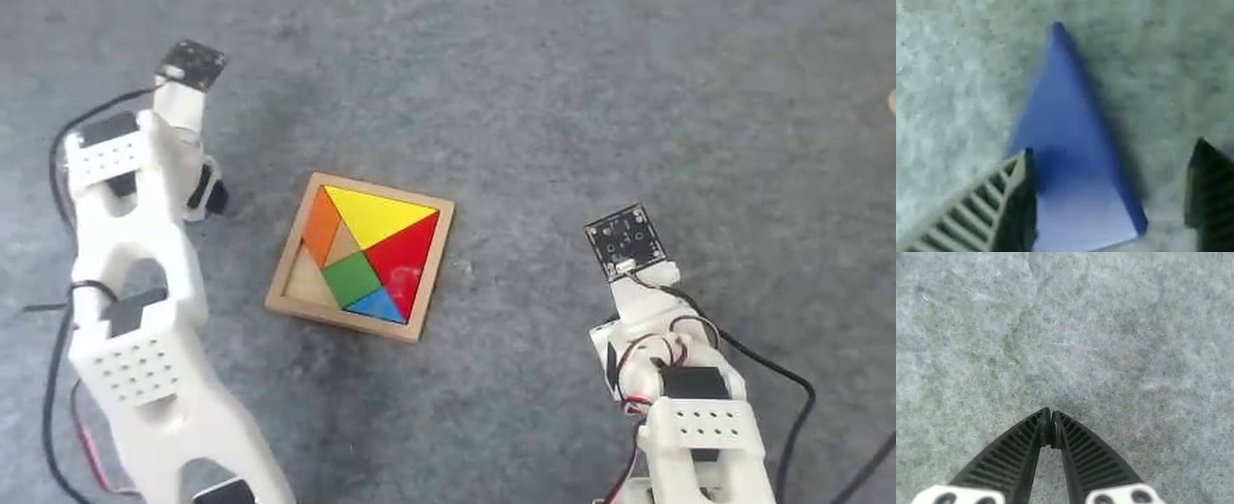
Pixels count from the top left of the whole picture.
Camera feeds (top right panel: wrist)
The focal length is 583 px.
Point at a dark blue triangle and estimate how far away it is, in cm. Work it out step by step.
Pixel: (1070, 151)
Opposite edges: (1045, 53), (1091, 251)
Size in the image = sqrt((1091 - 1045)^2 + (251 - 53)^2) = 203 px
True size ≈ 4.3 cm
Depth = focal length * true size / size in the image = 583 * 4.3 / 203 = 12.3 cm
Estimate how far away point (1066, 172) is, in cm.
12.2
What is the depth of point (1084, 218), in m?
0.122
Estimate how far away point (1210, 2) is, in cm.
11.9
